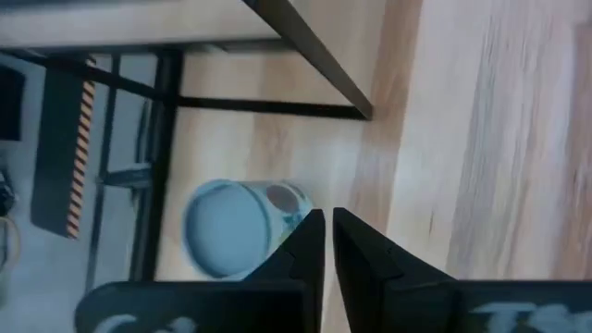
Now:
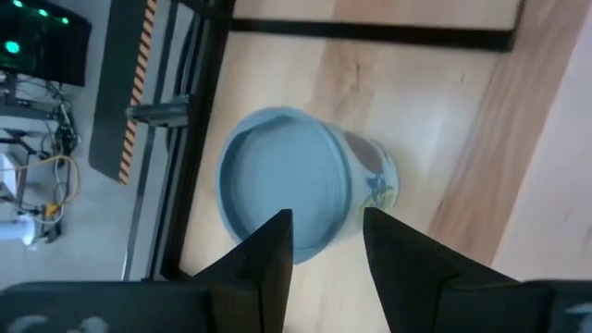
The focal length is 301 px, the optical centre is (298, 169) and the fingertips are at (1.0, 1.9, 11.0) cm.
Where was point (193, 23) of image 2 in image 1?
[145, 100]
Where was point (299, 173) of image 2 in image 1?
[238, 220]
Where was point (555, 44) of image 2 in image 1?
[394, 116]
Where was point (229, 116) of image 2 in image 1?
[186, 177]
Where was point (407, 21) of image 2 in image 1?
[308, 101]
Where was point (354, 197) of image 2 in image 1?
[273, 234]
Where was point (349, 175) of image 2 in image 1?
[268, 222]
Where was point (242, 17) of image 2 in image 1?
[189, 96]
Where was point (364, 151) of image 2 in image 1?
[282, 196]
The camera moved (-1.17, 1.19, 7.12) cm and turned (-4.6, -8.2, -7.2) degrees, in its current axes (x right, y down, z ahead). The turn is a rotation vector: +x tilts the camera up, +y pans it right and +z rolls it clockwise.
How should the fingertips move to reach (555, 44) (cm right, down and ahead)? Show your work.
Same point in image 1: (394, 116)
Lens distortion: small
Without the rotation = (394, 116) rotated by (4.6, 8.2, 7.2) degrees = (454, 103)
Disparity in x = 454 − 555 = -101 px
Pixels from centre = 454 − 298 = 156 px
Depth = (focal length × move right − pixels from centre × move ahead) ÷ disparity = (301 × (-1.17) − 156 × 7.12) ÷ (-101) = (-352.17 − 1110.72) ÷ (-101) = -1462.89 ÷ (-101) = 14.5 cm
Right of the camera = (x − centre x) × depth ÷ focal length = (555 − 298) × 14.5 ÷ 301 = 12.4 cm
Down from the camera = (y − centre y) × depth ÷ focal length = (44 − 169) × 14.5 ÷ 301 = -6.0 cm
From the fingertips = (right, down, depth) − fingertips = (12.4, -6.0, 14.5) − (1.0, 1.9, 11.0) = (11.4, -7.9, 3.5) cm
Is that point where the fingertips would close? no
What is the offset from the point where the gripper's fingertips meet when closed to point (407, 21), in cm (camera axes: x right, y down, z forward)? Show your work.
Same point in image 1: (308, 101)
Lens distortion: small
Without the rotation = (308, 101) rotated by (4.6, 8.2, 7.2) degrees = (363, 78)
Disparity in y = 78 − 21 = 57 px
Pixels from centre = 78 − 169 = -91 px
Depth = (focal length × move down − pixels from centre × move ahead) ÷ disparity = (301 × 1.19 − (-91) × 7.12) ÷ 57 = (358.19 − (-647.92)) ÷ 57 = 1006.11 ÷ 57 = 17.7 cm
Right of the camera = (x − centre x) × depth ÷ focal length = (407 − 298) × 17.7 ÷ 301 = 6.4 cm
Down from the camera = (y − centre y) × depth ÷ focal length = (21 − 169) × 17.7 ÷ 301 = -8.7 cm
From the fingertips = (right, down, depth) − fingertips = (6.4, -8.7, 17.7) − (1.0, 1.9, 11.0) = (5.4, -10.6, 6.7) cm
Is that point where the fingertips would close? no
